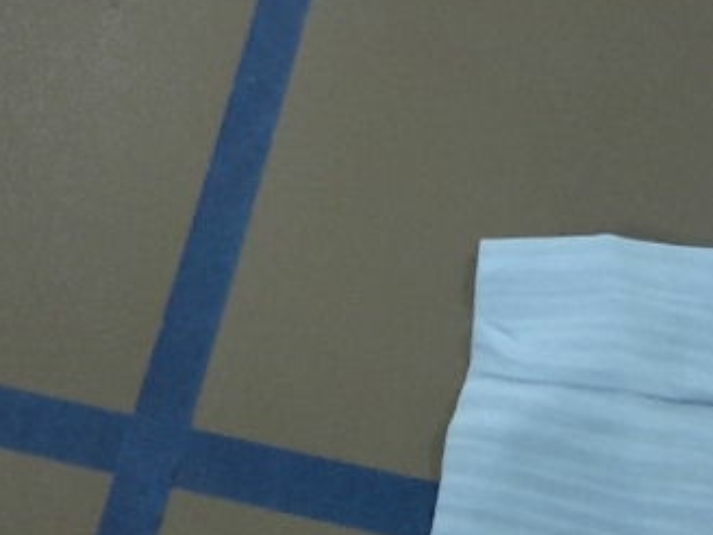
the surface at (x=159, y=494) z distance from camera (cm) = 17
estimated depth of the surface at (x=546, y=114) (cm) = 18
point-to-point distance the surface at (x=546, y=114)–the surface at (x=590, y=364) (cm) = 5
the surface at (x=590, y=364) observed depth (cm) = 17
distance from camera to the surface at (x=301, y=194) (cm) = 18
